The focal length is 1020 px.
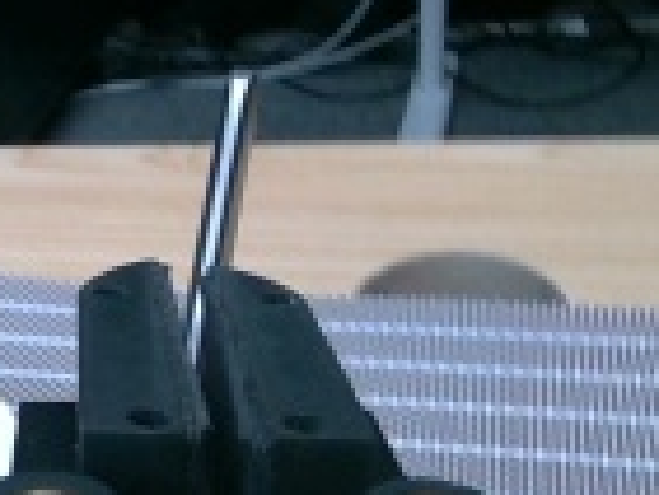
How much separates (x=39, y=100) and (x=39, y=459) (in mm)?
1627

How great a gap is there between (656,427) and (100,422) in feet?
0.554

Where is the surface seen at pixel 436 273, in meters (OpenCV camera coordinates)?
(0.026, 0.007, 0.272)

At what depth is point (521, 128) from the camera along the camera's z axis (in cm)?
162.8

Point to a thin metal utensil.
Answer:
(231, 170)

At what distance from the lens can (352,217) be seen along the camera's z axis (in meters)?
0.297

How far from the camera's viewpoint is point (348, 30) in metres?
1.873

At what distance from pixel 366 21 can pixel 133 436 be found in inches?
72.81

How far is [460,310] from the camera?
10.12 inches

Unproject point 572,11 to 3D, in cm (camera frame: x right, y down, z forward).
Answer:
(40.7, -41.1, 193.2)

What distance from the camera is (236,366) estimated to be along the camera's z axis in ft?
0.289

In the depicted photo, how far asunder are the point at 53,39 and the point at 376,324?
1.530m

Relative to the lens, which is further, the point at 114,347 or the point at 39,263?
the point at 39,263

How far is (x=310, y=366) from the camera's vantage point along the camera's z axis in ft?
0.289

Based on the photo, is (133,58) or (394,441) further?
(133,58)

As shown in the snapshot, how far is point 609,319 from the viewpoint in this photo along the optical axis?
0.828 feet

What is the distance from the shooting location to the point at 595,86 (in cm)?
172.5
